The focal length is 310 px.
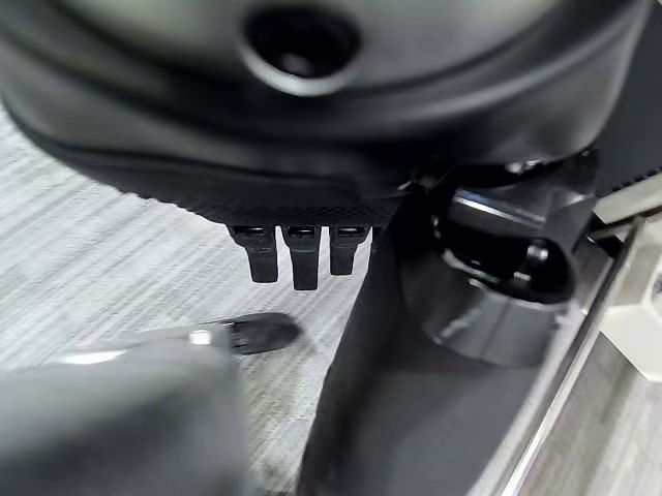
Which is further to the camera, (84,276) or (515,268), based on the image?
(84,276)

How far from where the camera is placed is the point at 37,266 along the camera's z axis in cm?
51.5

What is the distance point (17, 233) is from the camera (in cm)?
51.8

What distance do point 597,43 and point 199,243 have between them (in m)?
0.620

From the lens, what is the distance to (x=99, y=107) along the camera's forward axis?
4.8cm

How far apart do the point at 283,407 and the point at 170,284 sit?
0.983 ft

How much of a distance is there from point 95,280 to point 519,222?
2.155 ft

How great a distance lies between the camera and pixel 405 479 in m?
0.069

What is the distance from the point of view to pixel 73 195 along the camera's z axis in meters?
0.548

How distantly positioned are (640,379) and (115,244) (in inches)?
46.77

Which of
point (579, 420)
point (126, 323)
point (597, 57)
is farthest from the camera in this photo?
point (579, 420)

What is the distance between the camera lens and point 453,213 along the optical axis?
6.0 cm

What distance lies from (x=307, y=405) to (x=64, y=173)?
0.597 m

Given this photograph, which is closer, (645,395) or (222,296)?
(222,296)

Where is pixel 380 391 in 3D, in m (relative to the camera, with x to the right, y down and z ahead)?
(0.007, 0.028, 0.067)

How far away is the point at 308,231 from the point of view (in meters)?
0.128

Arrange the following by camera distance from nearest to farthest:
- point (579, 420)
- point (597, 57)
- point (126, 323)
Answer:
1. point (597, 57)
2. point (126, 323)
3. point (579, 420)

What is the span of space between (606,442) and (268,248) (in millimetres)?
941

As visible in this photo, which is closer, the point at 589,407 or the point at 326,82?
the point at 326,82

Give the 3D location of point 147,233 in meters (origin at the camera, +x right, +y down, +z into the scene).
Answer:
(-0.356, -0.049, 0.564)

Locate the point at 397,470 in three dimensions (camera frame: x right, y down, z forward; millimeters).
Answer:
(11, 46, 69)

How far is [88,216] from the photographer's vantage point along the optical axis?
548 millimetres

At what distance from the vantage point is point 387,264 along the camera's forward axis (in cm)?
6.5
